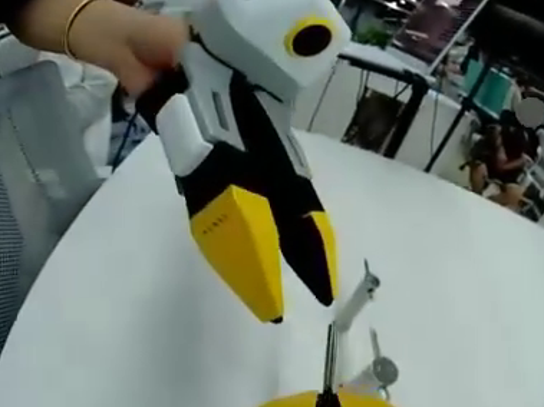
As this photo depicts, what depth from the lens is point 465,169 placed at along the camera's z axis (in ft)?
6.738

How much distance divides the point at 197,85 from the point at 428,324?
29.0 cm

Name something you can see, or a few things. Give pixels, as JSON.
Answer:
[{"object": "thin cotter pin", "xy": [330, 351]}]

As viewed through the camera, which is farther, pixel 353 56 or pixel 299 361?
pixel 353 56

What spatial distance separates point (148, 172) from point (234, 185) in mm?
289

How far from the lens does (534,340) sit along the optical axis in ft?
0.863

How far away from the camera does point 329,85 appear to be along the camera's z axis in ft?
6.168

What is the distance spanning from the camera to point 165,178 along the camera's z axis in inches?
13.90

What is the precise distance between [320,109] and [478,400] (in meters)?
1.978

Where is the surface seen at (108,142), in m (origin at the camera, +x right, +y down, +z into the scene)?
(-0.444, -0.181, 0.730)

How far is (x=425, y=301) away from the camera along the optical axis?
28.3 centimetres

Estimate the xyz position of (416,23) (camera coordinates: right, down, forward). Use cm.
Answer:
(35.1, -49.8, 63.3)

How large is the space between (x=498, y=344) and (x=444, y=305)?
3.57 inches

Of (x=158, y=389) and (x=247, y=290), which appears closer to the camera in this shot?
(x=247, y=290)

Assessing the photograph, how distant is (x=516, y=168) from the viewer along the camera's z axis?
175.4 centimetres

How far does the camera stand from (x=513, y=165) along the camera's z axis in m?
1.748

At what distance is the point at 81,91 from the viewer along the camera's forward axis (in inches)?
25.01

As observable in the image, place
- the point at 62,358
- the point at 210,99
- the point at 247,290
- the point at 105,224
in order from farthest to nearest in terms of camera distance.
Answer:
the point at 105,224
the point at 62,358
the point at 210,99
the point at 247,290
